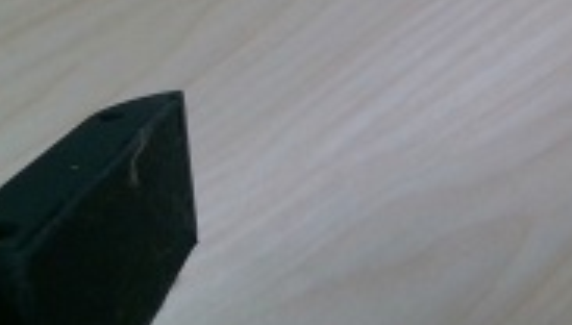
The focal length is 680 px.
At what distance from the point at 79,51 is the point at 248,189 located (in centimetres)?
8.8

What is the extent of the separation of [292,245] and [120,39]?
10.5 cm

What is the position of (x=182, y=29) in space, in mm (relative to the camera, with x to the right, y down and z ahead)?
(-36, -48, 253)

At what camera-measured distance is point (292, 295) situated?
0.200 m

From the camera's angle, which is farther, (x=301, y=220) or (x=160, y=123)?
(x=301, y=220)

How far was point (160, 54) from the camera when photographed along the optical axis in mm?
250

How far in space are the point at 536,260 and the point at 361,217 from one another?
53 millimetres

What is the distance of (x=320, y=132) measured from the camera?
22.1 centimetres

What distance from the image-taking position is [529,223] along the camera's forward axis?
7.54 inches

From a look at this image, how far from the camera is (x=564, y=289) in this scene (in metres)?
0.181

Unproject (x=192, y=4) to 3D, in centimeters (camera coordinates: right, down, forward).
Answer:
(-3.4, -5.9, 25.7)

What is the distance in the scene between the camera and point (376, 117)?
0.219m

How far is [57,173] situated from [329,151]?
0.465 feet

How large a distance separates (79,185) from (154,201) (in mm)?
15

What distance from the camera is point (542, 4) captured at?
224 mm

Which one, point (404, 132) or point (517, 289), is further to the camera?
point (404, 132)

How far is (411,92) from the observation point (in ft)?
0.721

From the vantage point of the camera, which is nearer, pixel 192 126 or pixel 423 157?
pixel 423 157

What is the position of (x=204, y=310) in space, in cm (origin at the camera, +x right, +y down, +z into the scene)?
(-2.1, 4.1, 20.4)

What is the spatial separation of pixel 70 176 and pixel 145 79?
0.171 m

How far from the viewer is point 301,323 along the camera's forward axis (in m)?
0.196

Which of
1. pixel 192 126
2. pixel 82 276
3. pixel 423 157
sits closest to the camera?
pixel 82 276

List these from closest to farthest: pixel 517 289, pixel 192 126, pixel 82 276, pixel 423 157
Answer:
1. pixel 82 276
2. pixel 517 289
3. pixel 423 157
4. pixel 192 126
